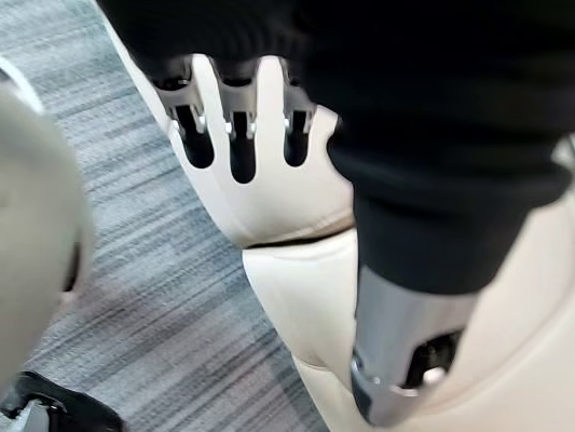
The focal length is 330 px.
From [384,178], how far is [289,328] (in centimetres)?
43.0

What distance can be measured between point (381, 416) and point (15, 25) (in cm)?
76.6

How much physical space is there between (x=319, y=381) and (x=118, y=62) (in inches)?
25.41

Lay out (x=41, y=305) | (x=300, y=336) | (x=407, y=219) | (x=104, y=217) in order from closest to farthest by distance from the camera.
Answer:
(x=407, y=219) → (x=41, y=305) → (x=300, y=336) → (x=104, y=217)

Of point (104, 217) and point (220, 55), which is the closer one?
point (220, 55)

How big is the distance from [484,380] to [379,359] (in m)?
0.324

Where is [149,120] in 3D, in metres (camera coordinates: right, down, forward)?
(-0.257, -0.178, 0.610)

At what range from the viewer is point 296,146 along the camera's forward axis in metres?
0.186

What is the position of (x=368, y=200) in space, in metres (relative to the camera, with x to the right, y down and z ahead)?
(0.017, -0.003, 0.070)

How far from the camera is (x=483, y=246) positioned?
6.3 cm

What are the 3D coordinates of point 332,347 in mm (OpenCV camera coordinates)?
(52, 149, 369)

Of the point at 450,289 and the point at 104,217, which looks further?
the point at 104,217

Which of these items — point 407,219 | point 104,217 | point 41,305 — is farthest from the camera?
point 104,217

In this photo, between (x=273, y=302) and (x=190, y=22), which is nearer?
(x=190, y=22)

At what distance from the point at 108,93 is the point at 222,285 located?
405 mm

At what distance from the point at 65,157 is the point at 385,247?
168mm

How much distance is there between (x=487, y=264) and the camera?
66 millimetres

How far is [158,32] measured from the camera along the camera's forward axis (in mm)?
73

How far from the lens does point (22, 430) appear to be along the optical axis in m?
0.411

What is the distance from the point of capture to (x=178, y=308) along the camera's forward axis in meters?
0.587

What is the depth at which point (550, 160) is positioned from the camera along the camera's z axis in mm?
56

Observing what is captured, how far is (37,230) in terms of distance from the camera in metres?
0.140

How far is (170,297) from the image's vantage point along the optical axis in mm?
584
